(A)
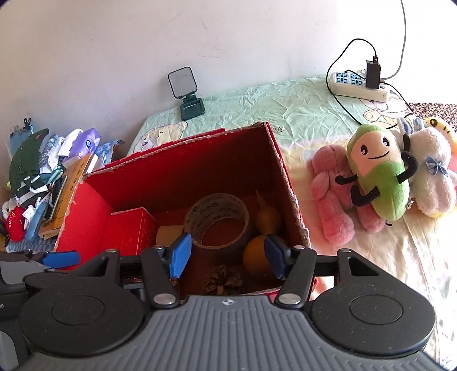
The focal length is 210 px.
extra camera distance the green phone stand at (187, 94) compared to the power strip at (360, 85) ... 12.6 cm
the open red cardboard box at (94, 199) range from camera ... 29.5 cm
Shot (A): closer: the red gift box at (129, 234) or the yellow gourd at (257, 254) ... the yellow gourd
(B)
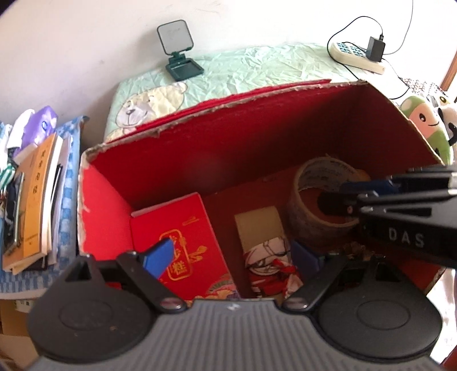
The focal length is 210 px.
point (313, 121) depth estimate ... 20.5 cm
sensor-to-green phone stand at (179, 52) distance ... 38.2 cm
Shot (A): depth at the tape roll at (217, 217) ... 30.9 cm
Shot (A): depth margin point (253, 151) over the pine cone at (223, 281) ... 4.8 cm
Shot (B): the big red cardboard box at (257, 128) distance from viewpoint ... 18.8 cm
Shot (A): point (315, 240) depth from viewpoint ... 25.6 cm
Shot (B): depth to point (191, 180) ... 21.5 cm
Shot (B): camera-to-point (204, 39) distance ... 42.5 cm
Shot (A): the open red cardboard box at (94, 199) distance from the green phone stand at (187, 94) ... 38.5 cm
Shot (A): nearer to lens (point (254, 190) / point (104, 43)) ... point (254, 190)
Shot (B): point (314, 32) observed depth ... 46.3 cm
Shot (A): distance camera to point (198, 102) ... 59.8 cm
